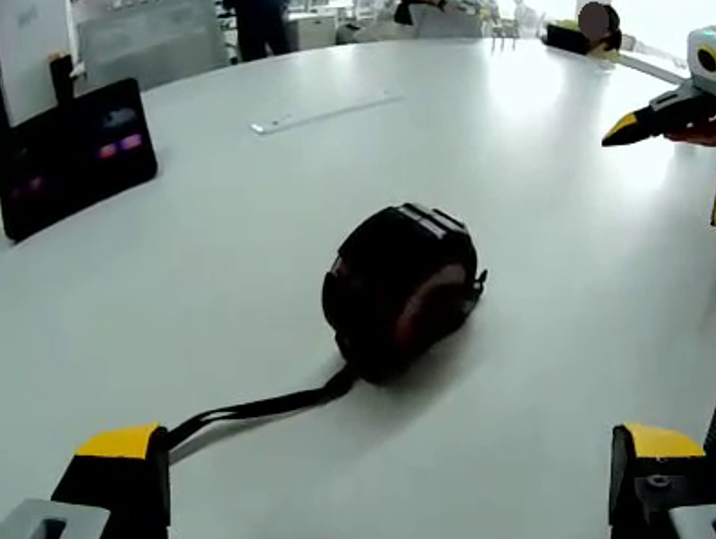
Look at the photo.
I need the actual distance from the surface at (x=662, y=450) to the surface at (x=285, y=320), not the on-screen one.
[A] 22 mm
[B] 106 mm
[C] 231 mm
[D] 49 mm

[C]

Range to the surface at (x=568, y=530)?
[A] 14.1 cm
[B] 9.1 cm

[A]

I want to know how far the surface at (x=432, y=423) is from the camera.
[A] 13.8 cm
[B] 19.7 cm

[B]

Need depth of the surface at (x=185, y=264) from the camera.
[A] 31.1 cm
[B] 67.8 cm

[A]

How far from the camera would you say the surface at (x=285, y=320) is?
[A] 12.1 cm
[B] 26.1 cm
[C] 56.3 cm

[B]

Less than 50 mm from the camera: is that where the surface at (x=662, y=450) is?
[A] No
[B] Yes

[A]

